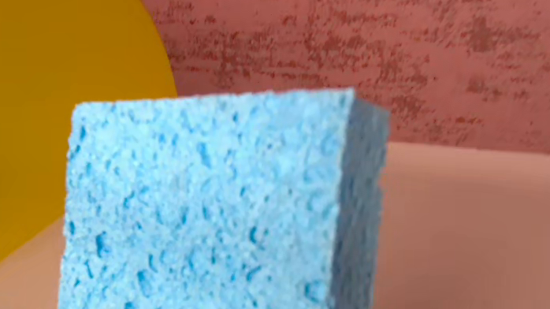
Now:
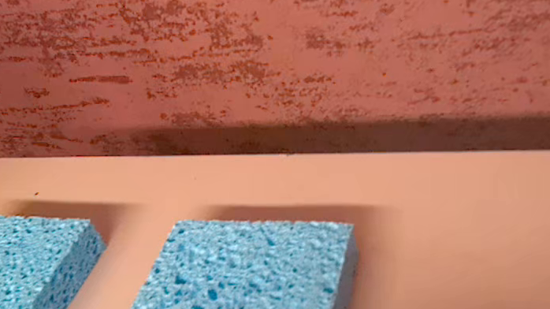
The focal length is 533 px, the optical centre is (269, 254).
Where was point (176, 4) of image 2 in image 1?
[358, 39]
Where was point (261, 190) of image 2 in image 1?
[461, 168]
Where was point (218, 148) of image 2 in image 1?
hidden
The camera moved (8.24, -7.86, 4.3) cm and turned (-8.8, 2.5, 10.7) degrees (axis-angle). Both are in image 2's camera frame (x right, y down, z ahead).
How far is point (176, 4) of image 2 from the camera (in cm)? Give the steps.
Same point in image 1: (358, 39)
Lens distortion: small, but non-square pixels can throw off triangulation
Depth ≈ 37.2 cm
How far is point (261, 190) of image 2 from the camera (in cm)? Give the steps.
Same point in image 1: (461, 168)
Lens distortion: small, but non-square pixels can throw off triangulation
Depth ≈ 24.2 cm
